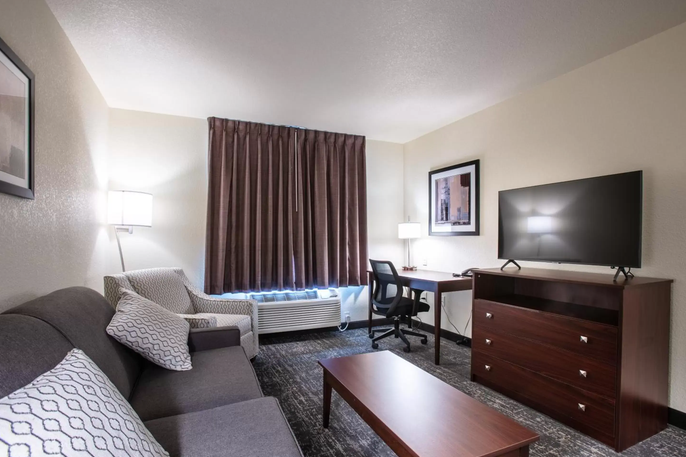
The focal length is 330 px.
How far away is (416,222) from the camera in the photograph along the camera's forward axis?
4.31 m

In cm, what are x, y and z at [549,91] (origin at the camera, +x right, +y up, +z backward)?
(172, 114, -278)

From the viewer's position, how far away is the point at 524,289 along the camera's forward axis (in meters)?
2.83

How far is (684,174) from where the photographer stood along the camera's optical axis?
6.65ft

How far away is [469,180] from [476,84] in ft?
3.42

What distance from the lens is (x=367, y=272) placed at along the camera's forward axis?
4207mm

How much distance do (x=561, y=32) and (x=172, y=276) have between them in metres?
3.37

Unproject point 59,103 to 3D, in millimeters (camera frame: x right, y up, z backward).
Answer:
(-1725, 760, -2007)

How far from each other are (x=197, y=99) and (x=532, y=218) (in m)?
3.09

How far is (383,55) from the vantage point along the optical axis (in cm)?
234

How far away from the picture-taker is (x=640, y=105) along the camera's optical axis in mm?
2225

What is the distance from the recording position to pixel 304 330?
4.01 meters

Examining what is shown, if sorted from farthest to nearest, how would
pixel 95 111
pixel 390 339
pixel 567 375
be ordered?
1. pixel 390 339
2. pixel 95 111
3. pixel 567 375

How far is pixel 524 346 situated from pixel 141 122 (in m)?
3.97

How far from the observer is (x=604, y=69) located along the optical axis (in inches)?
94.7

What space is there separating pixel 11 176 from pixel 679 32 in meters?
3.68

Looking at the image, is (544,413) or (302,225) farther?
(302,225)

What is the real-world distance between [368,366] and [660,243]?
1999 millimetres

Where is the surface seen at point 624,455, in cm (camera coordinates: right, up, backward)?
(150, -121, -178)

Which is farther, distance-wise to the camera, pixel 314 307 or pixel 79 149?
pixel 314 307

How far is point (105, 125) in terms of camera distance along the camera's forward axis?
311 cm

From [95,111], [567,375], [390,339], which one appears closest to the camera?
[567,375]

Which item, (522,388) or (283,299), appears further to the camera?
(283,299)
